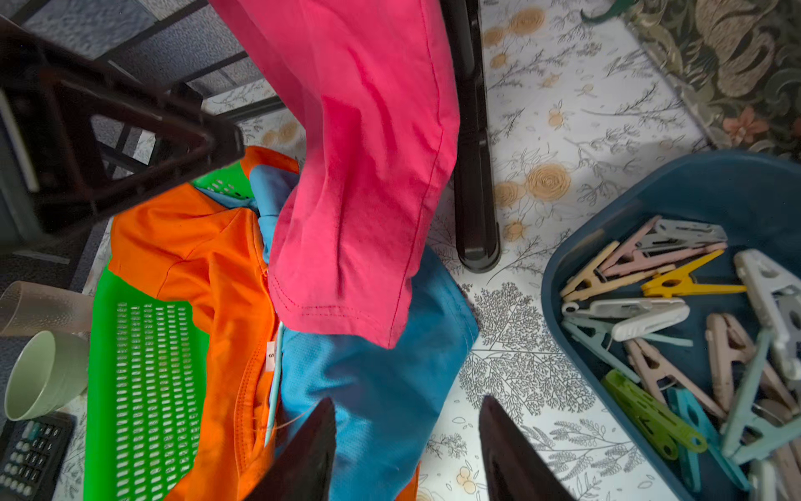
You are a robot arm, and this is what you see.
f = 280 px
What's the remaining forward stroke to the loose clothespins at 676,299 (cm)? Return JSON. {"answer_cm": 11.1}
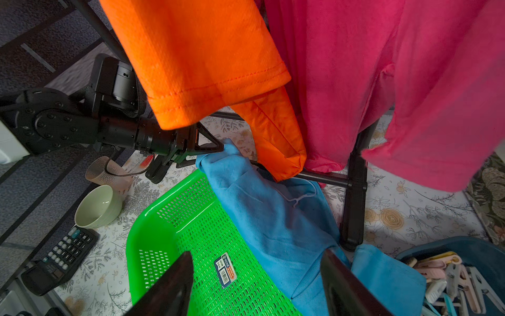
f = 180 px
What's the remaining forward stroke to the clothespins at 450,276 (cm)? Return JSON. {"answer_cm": 10.8}
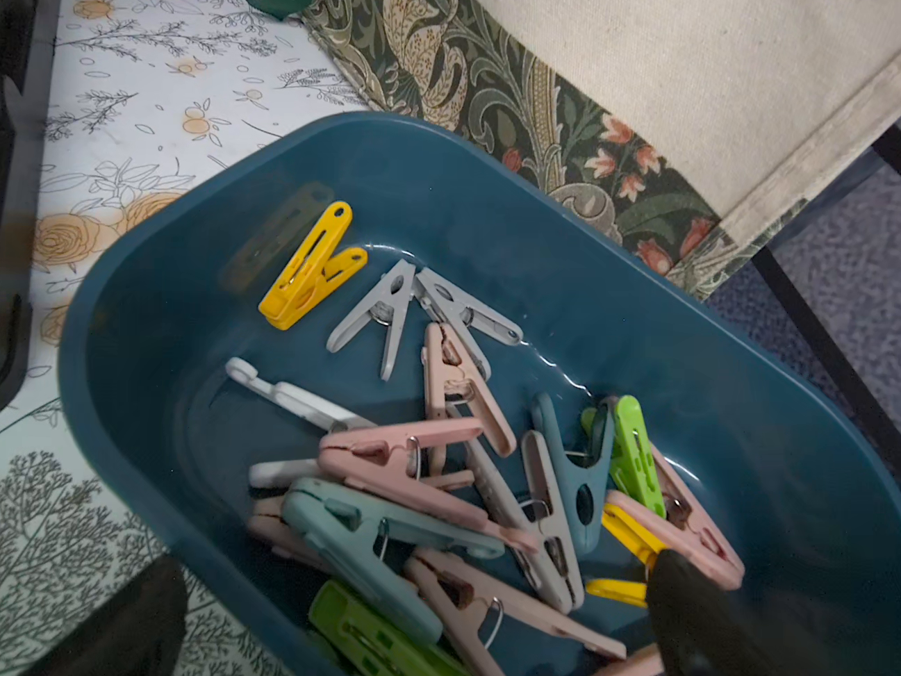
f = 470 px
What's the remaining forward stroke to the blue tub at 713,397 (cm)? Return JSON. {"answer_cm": 8.6}
